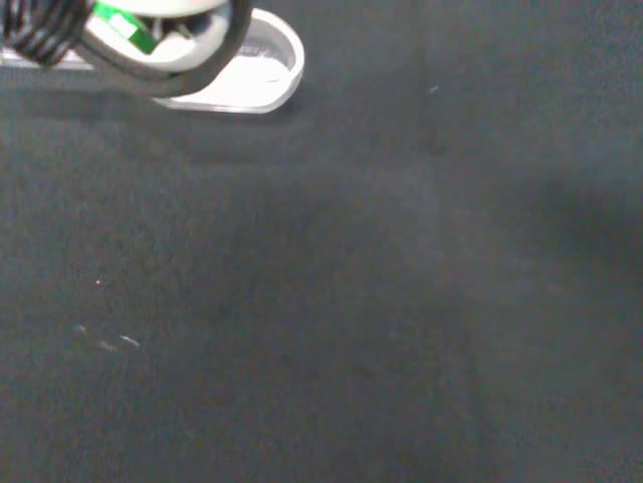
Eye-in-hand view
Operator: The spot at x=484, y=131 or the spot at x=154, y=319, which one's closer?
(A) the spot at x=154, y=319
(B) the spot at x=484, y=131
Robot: (A)
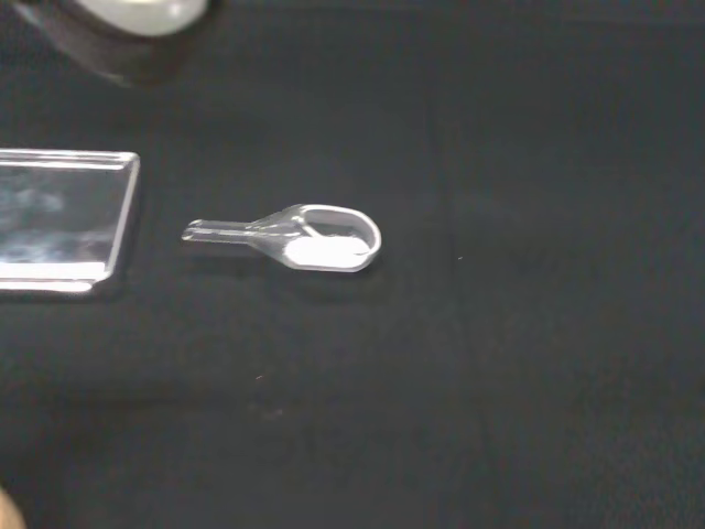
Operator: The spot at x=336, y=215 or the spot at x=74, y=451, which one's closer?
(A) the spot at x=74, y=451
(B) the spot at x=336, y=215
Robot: (A)
